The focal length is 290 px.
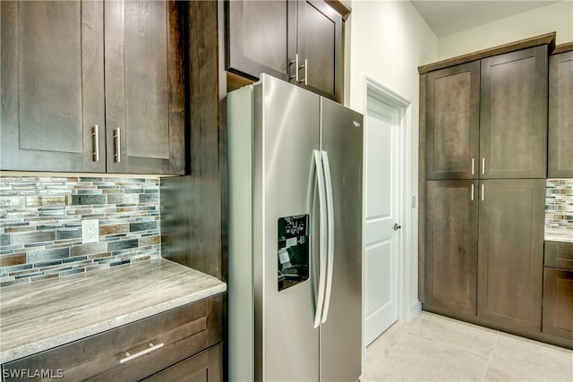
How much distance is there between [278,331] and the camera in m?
1.25

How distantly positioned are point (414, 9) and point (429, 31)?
19.8 inches

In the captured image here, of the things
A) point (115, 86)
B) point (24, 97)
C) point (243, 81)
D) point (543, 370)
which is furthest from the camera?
point (543, 370)

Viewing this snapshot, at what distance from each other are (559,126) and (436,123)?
0.90 m

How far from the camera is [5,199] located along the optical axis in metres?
1.22

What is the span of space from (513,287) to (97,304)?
3034 millimetres

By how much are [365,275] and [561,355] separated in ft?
5.46

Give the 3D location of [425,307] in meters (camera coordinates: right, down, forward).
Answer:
(1.43, 1.20, 3.04)

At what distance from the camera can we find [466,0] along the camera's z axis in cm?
271

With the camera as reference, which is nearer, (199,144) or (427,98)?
(199,144)

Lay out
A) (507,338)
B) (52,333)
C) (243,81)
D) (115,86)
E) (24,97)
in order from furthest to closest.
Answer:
(507,338)
(243,81)
(115,86)
(24,97)
(52,333)

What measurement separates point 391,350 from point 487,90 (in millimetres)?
2384

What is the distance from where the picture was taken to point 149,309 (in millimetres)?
1005

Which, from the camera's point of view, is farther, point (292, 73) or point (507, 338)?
point (507, 338)

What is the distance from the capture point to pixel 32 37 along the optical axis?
1012 millimetres

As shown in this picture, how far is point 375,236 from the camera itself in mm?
2506

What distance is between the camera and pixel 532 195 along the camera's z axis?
2424mm

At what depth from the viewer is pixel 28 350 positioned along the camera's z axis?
2.58ft

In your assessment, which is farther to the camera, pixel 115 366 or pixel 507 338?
pixel 507 338

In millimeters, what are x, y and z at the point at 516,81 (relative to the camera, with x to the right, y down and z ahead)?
(1949, -927, 2500)

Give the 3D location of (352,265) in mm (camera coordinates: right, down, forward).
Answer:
(384, 434, 1720)

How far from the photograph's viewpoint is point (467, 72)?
2711mm

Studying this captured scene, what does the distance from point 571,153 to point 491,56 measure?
1.03 m
